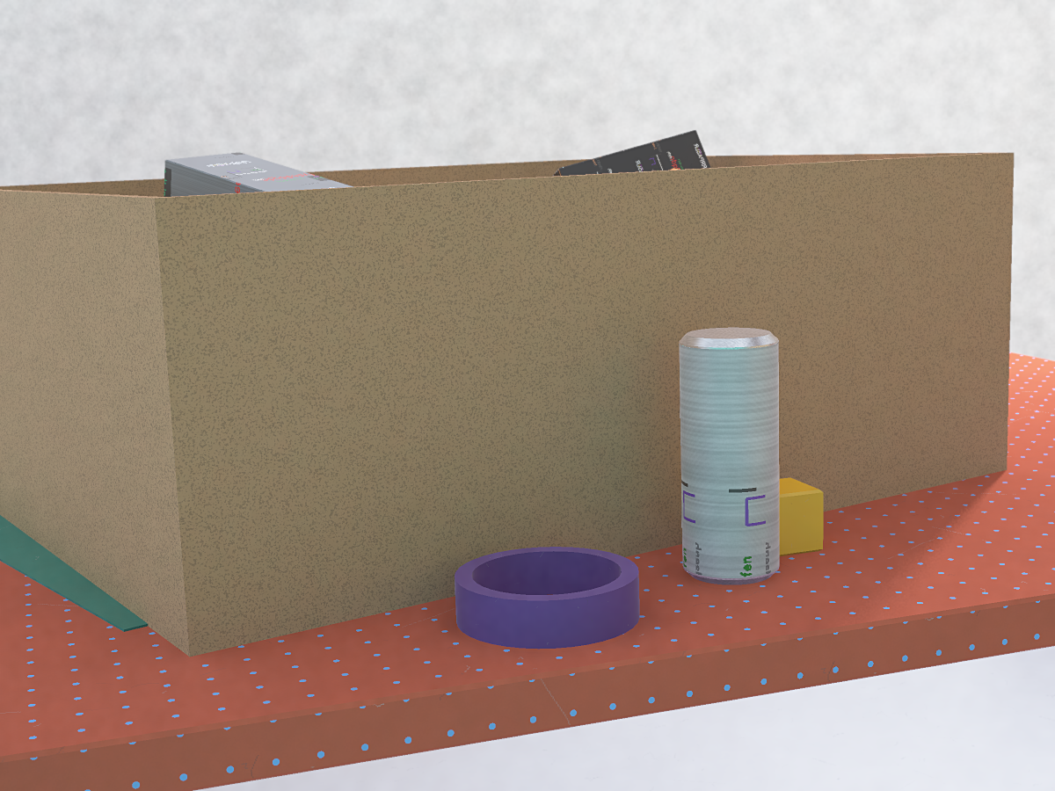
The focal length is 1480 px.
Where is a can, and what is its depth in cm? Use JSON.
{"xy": [730, 454], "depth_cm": 78.4}
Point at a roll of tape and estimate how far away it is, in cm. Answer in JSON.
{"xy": [547, 612], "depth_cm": 70.8}
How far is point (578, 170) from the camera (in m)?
1.155
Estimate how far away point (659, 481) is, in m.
0.867
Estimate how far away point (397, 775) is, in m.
2.164
